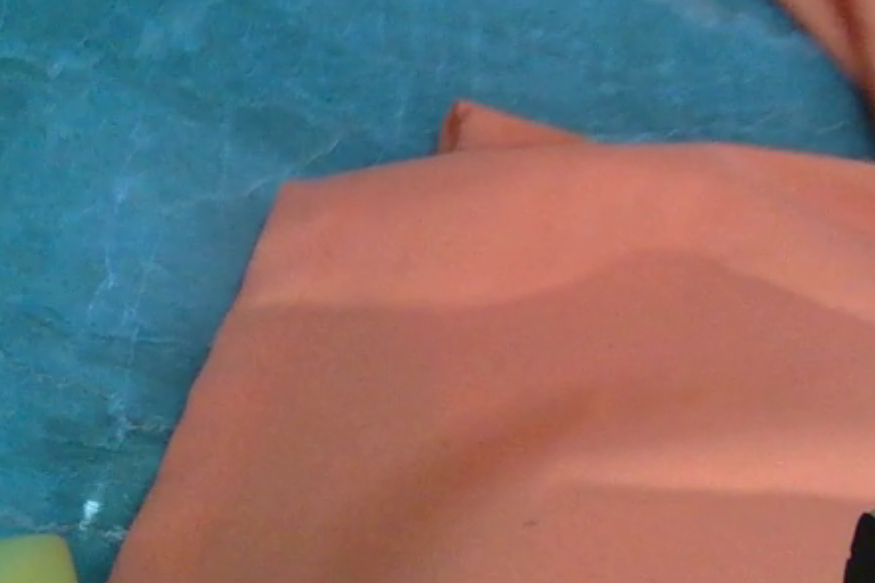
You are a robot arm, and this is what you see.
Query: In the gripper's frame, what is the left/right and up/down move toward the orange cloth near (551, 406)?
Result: 2.5 cm to the right, 5.1 cm down
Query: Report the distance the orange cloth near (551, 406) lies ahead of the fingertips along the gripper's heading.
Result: Approximately 10.0 cm
